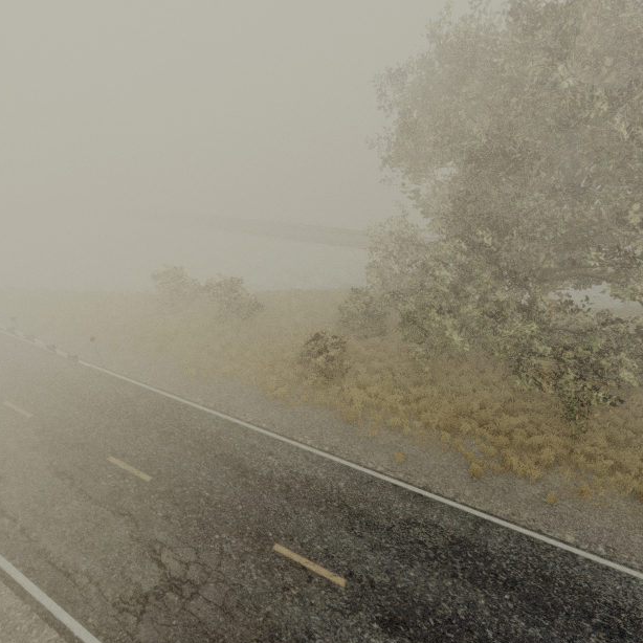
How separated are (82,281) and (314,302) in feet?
75.3

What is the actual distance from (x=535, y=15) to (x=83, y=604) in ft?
62.1

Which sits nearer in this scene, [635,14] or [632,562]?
[635,14]

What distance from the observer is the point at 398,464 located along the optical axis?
41.2 ft

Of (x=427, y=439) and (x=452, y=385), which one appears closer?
(x=427, y=439)

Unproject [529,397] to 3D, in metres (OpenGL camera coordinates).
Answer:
(9.72, -3.53, -15.59)

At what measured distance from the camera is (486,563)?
30.7 feet

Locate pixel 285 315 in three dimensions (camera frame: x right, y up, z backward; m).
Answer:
(-2.44, 0.41, -22.88)

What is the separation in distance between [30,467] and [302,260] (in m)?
27.5

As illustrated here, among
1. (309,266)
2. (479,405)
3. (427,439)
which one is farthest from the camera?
(309,266)

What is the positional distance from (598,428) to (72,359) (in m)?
25.9

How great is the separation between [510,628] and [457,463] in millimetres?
4946

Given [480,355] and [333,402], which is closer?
[333,402]

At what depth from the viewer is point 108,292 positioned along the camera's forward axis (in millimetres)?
28320

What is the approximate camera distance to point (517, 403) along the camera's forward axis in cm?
1470

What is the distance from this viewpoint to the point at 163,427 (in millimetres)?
14139

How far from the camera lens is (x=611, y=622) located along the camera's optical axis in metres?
8.17

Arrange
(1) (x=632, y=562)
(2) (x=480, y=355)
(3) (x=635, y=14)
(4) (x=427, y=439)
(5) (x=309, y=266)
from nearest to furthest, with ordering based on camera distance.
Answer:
(3) (x=635, y=14)
(1) (x=632, y=562)
(4) (x=427, y=439)
(2) (x=480, y=355)
(5) (x=309, y=266)
